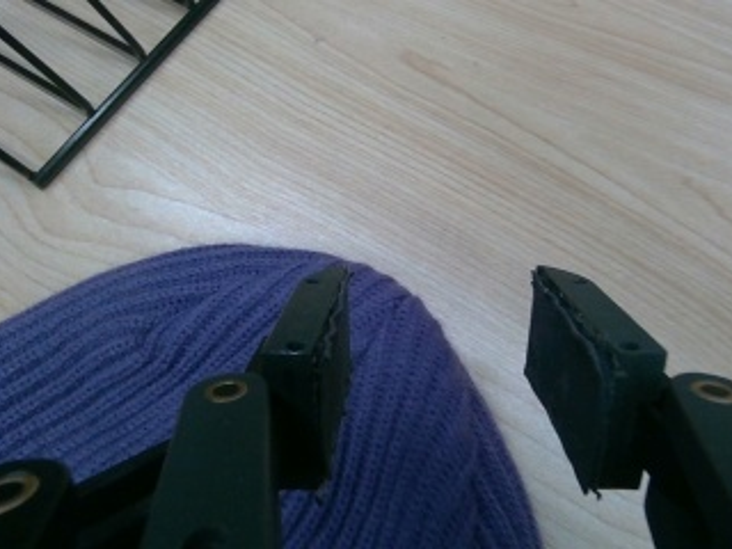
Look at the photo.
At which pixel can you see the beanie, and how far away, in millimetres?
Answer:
(110,378), 162 millimetres
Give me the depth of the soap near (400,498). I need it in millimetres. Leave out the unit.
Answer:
No soap in view.
